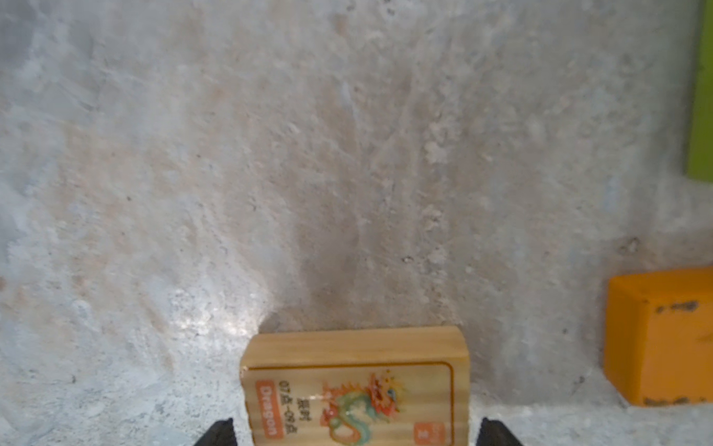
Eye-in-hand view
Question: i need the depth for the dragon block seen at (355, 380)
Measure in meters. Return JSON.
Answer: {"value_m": 0.089}

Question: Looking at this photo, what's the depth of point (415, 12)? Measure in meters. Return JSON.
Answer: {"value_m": 0.081}

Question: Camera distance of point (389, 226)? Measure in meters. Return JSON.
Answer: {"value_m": 0.094}

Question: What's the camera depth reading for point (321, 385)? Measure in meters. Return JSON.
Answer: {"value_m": 0.090}

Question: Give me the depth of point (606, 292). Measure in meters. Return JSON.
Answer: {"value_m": 0.094}

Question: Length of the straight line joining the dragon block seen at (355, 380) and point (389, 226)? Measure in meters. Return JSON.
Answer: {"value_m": 0.038}

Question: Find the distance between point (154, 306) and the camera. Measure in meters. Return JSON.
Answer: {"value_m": 0.105}

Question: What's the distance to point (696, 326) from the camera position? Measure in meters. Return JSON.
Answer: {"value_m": 0.080}

